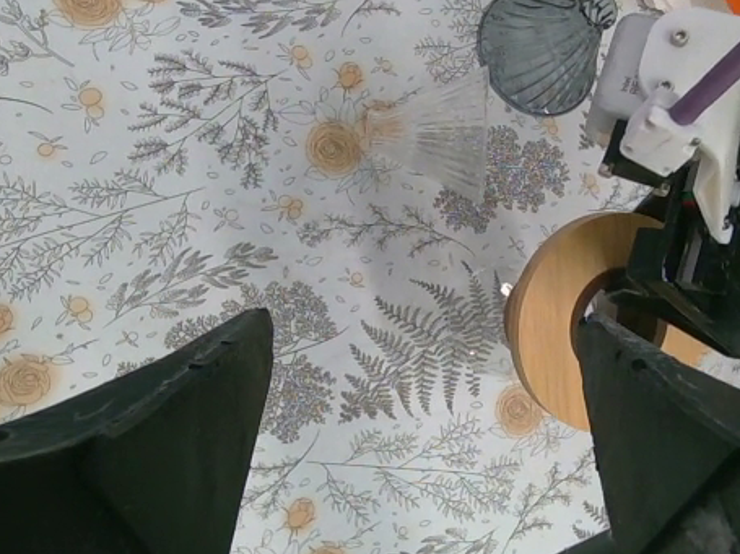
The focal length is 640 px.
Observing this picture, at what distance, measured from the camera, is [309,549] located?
0.43 metres

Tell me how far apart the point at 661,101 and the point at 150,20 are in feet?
1.16

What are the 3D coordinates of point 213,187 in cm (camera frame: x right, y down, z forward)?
(-10.2, -6.0, 42.8)

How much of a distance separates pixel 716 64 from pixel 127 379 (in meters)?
0.17

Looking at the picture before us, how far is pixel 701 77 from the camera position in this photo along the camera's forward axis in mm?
187

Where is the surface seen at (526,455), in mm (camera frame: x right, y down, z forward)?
(118, 135, 476)

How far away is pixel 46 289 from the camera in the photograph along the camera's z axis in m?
0.40

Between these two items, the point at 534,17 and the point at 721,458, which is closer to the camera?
the point at 721,458

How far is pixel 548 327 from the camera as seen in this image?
1.047 feet

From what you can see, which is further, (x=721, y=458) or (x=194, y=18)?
(x=194, y=18)

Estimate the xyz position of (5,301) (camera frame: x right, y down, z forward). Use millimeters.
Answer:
(-214, 14, 395)

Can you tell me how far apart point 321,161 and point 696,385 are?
37.7cm

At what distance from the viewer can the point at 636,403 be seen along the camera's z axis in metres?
0.10

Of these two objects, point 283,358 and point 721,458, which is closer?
point 721,458

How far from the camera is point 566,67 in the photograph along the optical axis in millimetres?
504

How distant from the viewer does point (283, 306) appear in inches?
17.17

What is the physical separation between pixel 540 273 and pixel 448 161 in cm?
18.2

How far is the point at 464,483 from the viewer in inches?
18.23

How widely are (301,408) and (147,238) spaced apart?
149 millimetres

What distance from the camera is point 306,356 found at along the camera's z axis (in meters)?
0.44

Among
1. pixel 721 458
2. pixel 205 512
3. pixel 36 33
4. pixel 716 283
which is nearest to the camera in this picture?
pixel 721 458

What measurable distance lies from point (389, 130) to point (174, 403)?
1.273ft

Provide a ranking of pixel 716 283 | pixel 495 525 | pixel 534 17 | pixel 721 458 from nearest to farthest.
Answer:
pixel 721 458 < pixel 716 283 < pixel 495 525 < pixel 534 17
